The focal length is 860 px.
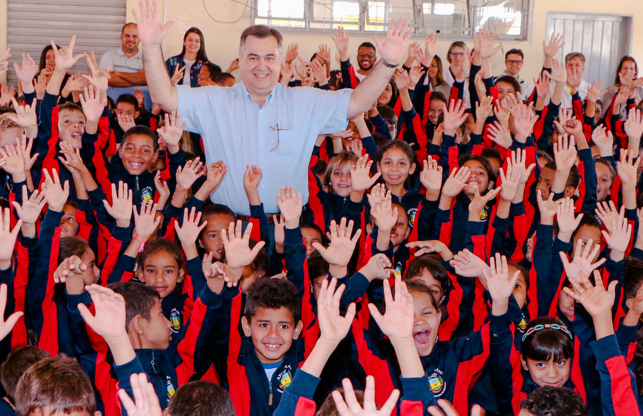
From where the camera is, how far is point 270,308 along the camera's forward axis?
3212 millimetres

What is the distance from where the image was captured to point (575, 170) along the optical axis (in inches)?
230

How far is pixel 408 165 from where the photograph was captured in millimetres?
5118

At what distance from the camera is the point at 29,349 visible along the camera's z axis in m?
3.03

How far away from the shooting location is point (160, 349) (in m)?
3.33

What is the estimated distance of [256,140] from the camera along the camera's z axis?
4.27m

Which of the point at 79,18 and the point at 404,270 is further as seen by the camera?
the point at 79,18

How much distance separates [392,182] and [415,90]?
8.39 feet

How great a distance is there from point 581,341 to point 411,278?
76 centimetres

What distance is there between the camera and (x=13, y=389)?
114 inches

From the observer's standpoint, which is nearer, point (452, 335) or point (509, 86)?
point (452, 335)

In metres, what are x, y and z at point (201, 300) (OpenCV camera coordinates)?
(-0.46, 0.35, 3.25)

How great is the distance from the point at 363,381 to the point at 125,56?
221 inches

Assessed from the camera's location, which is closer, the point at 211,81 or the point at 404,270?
the point at 404,270

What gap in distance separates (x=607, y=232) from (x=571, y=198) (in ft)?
4.35

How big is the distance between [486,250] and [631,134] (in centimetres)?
160

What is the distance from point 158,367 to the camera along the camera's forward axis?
320 centimetres

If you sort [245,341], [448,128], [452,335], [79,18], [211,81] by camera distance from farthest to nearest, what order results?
[79,18] > [211,81] > [448,128] > [452,335] > [245,341]

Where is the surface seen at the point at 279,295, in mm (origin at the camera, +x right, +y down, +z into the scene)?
(-160, 331, 3237)

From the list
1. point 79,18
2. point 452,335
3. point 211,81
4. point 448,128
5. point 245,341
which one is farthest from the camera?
point 79,18

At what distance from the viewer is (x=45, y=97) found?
211 inches

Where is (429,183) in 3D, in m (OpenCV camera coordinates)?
(0.58, -0.13, 4.64)

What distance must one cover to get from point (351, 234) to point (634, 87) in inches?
191
